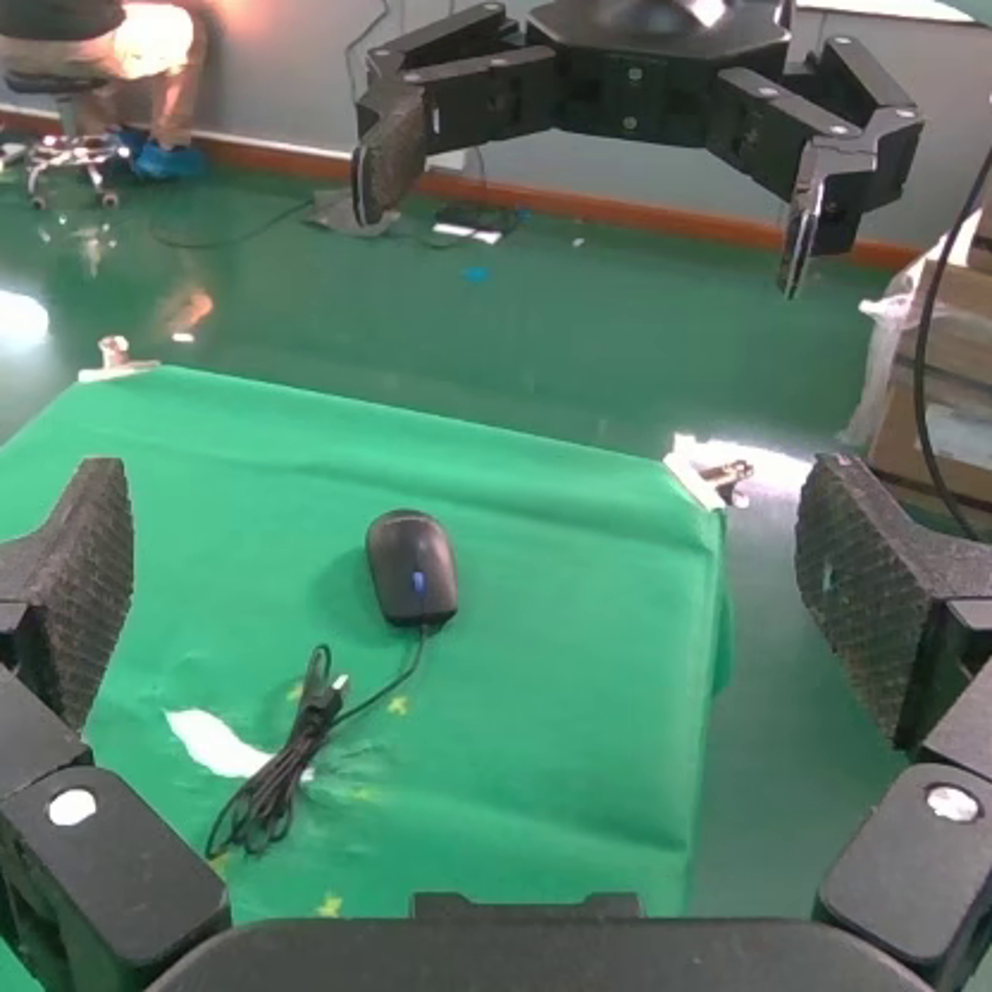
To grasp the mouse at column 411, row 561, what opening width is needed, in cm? Close to 5.9 centimeters.
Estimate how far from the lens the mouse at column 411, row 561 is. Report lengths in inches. That's 28.6 inches.
